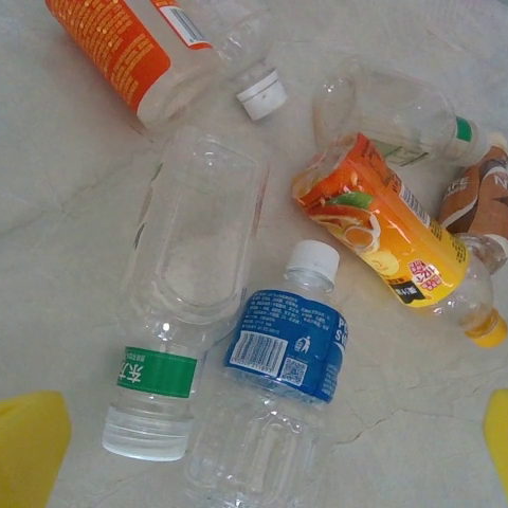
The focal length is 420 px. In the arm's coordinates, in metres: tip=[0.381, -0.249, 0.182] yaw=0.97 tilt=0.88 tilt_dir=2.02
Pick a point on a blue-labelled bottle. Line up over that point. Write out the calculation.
Blue-labelled bottle: pixel (284, 350)
Where the gripper would land: (142, 393)
Error right in the picture ≈ 0.065 m
Error up in the picture ≈ 0.019 m
Picture right, in the arm's axes = (cos(yaw), sin(yaw)) = (cos(0.97), sin(0.97)) = (0.565, 0.825)
Picture up, in the arm's axes = (-sin(yaw), cos(yaw)) = (-0.825, 0.565)
Move = error right × picture right + error up × picture up = 0.065 × (0.565, 0.825) + 0.019 × (-0.825, 0.565) = (0.021, 0.064) m
Target = tip + move = (0.381, -0.249) + (0.021, 0.064) = (0.402, -0.185) m
Distance to move = √(0.021² + 0.064²) = 0.067 m
Lined up already (within 0.02 m)? 0.067 ≥ 0.02, so no
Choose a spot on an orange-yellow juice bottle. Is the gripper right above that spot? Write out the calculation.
Orange-yellow juice bottle: pixel (389, 227)
Where the gripper would land: (142, 393)
Error right in the picture ≈ 0.148 m
Error up in the picture ≈ 0.101 m
Picture right, in the arm's axes = (cos(yaw), sin(yaw)) = (cos(0.97), sin(0.97)) = (0.565, 0.825)
Picture up, in the arm's axes = (-sin(yaw), cos(yaw)) = (-0.825, 0.565)
Move = error right × picture right + error up × picture up = 0.148 × (0.565, 0.825) + 0.101 × (-0.825, 0.565) = (0.000, 0.179) m
Target = tip + move = (0.381, -0.249) + (0.000, 0.179) = (0.381, -0.070) m
Distance to move = √(0.000² + 0.179²) = 0.179 m
Lined up (within 0.02 m)? 0.179 ≥ 0.02, so no
